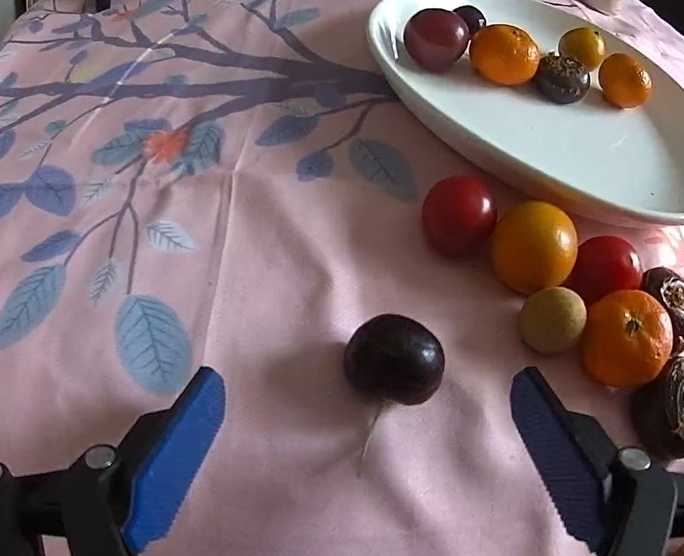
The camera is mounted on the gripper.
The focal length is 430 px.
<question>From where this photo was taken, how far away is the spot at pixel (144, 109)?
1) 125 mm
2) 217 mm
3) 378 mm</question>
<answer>2)</answer>
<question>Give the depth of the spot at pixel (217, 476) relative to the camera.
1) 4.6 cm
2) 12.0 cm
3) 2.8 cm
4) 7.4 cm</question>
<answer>2)</answer>
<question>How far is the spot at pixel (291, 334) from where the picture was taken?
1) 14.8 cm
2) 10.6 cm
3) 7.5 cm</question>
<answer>1)</answer>
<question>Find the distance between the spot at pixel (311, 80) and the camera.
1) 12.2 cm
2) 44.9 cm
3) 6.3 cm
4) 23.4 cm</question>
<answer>4)</answer>
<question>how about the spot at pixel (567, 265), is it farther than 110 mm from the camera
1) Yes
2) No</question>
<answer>1)</answer>
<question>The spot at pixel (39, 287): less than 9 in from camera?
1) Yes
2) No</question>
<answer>1)</answer>
